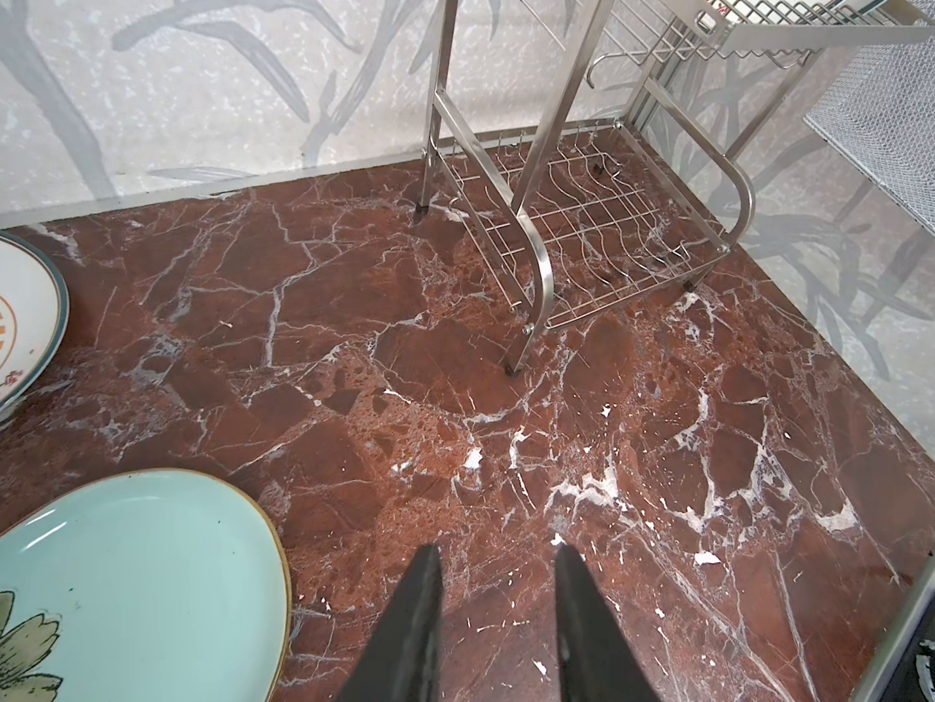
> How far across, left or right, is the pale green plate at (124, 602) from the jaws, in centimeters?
Left by 24.8cm.
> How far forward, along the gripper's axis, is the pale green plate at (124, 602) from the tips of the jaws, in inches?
4.3in.
